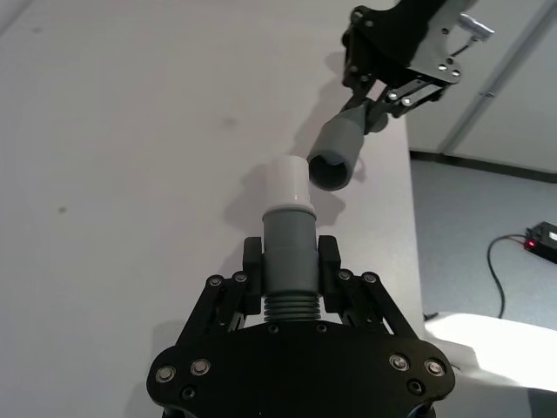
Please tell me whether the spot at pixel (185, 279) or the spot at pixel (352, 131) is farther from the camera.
In terms of distance to the camera, between the spot at pixel (185, 279) and the spot at pixel (352, 131) the larger belongs to the spot at pixel (185, 279).
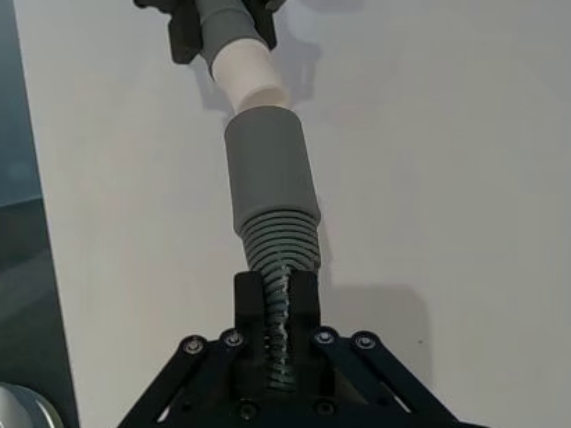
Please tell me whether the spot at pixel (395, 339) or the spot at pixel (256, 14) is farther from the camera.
In terms of distance to the camera, between the spot at pixel (395, 339) and the spot at pixel (256, 14) the larger belongs to the spot at pixel (395, 339).
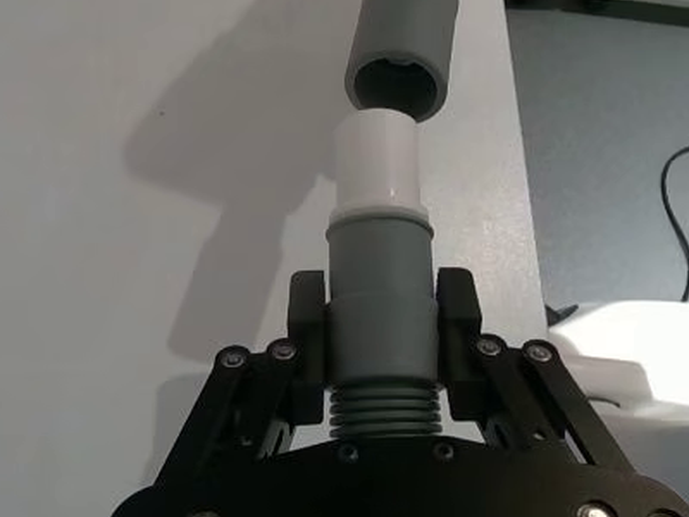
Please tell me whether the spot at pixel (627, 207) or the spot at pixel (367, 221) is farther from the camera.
In terms of distance to the camera, between the spot at pixel (627, 207) and the spot at pixel (367, 221) the larger belongs to the spot at pixel (627, 207).
